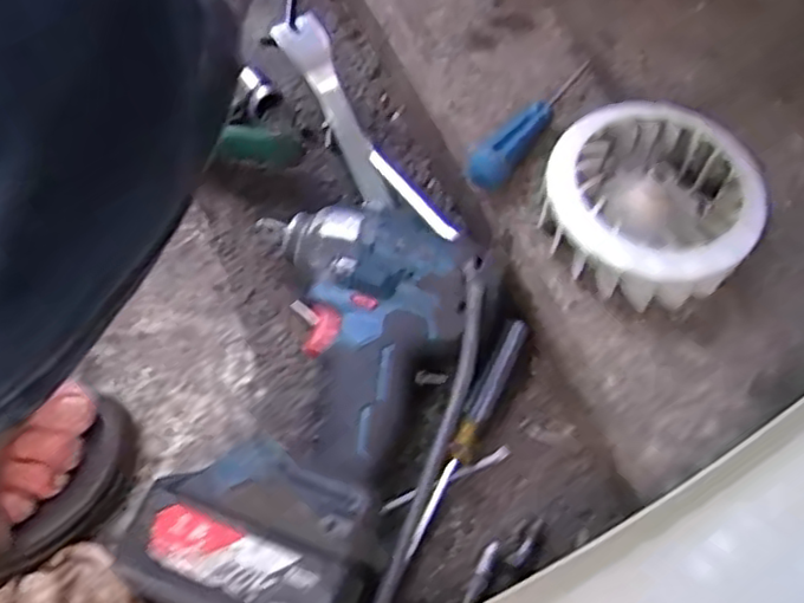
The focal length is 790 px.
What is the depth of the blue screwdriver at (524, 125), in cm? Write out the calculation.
Opposite edges: (471, 182), (589, 65)
True span parallel to the image plane ≈ 11.1 cm
Span in the image = √((589 - 471)² + (182 - 65)²) = 166 px
Depth = focal length · true span / span in the image = 790 · 11.1 / 166 = 52.8 cm
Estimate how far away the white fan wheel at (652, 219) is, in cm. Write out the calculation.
Opposite edges: (540, 209), (768, 209)
True span parallel to the image plane ≈ 13.7 cm
Span in the image = 768 - 540 = 228 px
Depth = focal length · true span / span in the image = 790 · 13.7 / 228 = 47.5 cm
